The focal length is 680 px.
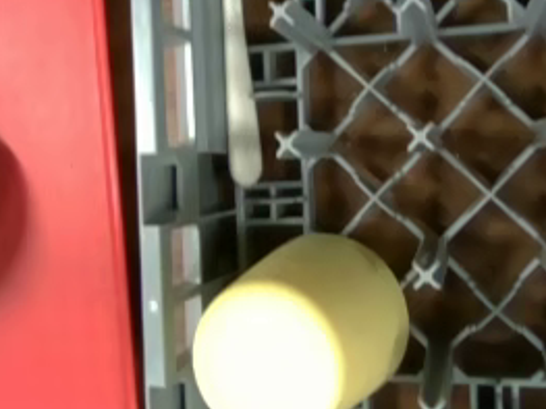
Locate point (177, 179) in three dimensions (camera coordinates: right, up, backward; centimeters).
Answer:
(-4.2, 1.1, -29.7)

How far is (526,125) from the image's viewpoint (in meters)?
0.322

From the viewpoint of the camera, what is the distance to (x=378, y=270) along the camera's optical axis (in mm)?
304

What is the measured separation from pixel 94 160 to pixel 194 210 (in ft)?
0.358

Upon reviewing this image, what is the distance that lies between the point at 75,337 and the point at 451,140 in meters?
0.241

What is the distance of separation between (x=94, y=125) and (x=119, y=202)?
49mm

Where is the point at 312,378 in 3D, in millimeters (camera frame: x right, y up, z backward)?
(13, -58, -233)

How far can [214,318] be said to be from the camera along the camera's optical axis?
24.4 centimetres

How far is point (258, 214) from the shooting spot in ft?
1.165

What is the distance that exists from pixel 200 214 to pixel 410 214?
0.106 meters

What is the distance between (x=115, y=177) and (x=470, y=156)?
0.624 feet

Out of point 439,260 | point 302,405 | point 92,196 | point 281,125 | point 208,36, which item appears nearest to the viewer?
point 302,405

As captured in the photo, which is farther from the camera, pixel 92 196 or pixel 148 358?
pixel 92 196

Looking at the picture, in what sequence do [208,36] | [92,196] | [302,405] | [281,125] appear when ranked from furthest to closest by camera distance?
[92,196] > [281,125] > [208,36] > [302,405]

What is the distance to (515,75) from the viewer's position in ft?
1.055

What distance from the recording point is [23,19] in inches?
15.65

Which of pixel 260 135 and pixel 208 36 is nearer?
pixel 208 36

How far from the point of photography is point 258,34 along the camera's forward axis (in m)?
0.350

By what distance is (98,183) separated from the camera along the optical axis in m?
0.390

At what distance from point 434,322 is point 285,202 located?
3.76 inches

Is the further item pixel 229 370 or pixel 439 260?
pixel 439 260

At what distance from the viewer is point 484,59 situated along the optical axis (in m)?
0.323

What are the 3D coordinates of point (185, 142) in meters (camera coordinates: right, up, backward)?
(-0.039, 0.028, -0.302)
